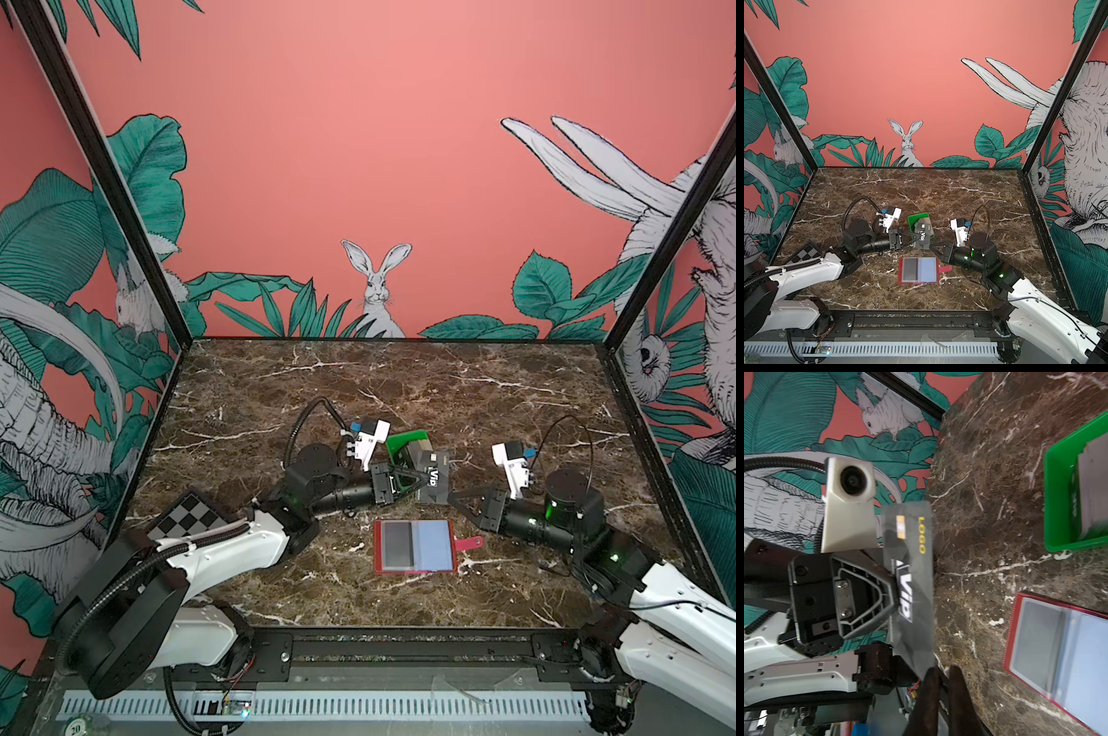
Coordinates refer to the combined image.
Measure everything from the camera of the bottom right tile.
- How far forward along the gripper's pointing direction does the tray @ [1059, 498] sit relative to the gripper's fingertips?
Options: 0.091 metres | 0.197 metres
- 0.197 metres
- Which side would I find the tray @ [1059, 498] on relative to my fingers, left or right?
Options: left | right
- right
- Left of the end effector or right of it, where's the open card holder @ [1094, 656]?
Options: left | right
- right
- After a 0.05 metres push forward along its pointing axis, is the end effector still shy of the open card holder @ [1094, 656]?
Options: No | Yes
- Yes
